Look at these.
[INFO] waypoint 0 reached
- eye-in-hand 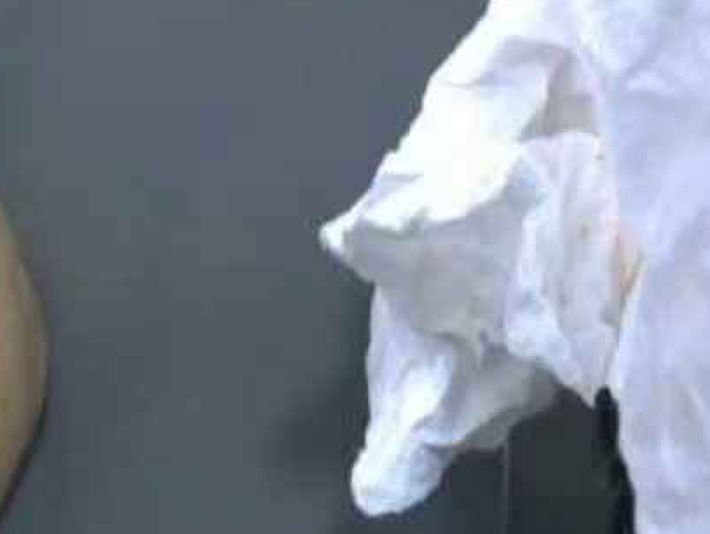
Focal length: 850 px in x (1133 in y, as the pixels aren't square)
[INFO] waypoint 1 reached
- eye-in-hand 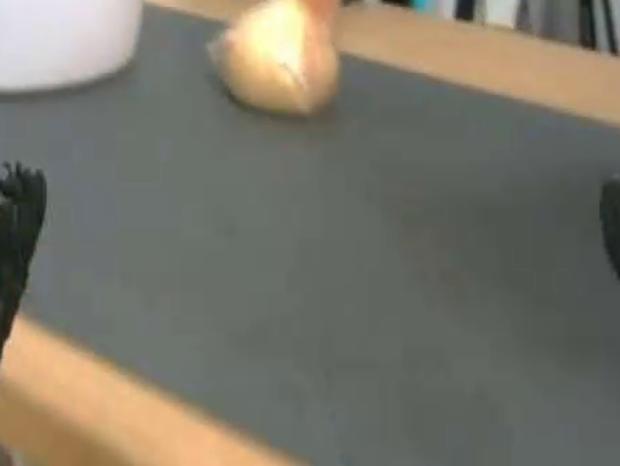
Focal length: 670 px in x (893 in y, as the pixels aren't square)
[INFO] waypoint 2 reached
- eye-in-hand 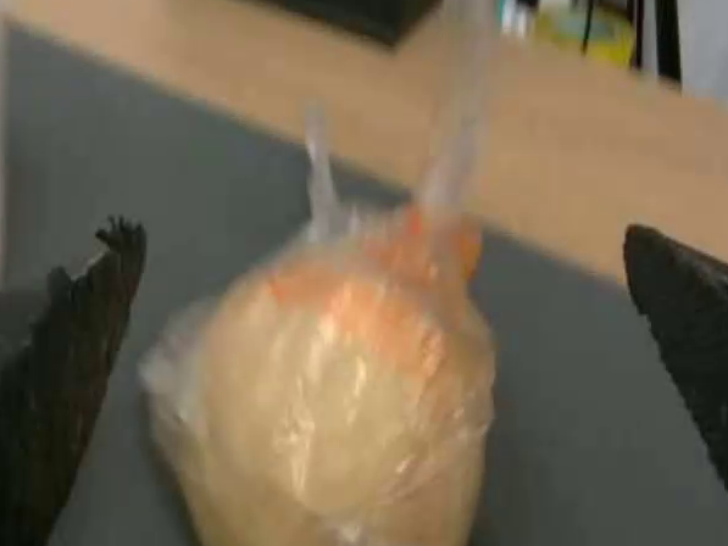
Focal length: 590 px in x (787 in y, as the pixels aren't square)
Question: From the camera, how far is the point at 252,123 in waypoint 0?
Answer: 19.2 cm

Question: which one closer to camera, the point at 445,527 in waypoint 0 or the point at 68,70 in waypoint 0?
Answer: the point at 445,527 in waypoint 0

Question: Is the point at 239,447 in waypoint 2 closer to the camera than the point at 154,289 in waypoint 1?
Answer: yes

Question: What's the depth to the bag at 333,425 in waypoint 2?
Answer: 11.9 cm

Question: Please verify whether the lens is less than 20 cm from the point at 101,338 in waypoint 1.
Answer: no

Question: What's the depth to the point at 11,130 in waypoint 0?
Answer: 19.9 cm

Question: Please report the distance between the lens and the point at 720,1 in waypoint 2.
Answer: 225.5 cm

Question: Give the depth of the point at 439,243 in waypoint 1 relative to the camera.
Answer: 33.6 cm

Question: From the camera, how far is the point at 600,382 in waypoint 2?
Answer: 20.1 cm

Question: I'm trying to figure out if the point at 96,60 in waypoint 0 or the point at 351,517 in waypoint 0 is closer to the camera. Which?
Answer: the point at 351,517 in waypoint 0

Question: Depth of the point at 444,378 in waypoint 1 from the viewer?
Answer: 25.6 cm

